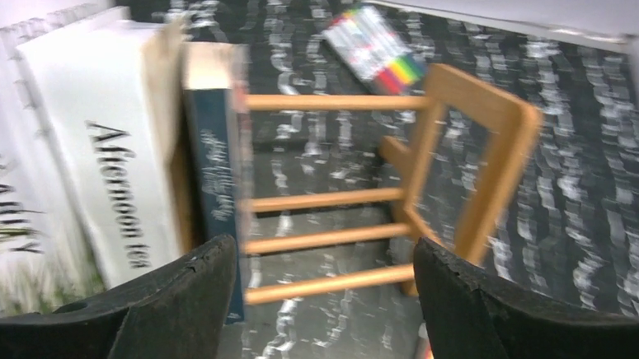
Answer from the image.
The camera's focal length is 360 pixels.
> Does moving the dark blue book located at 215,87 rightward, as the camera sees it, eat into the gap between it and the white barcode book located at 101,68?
no
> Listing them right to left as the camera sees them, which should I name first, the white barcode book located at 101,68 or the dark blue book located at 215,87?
the dark blue book
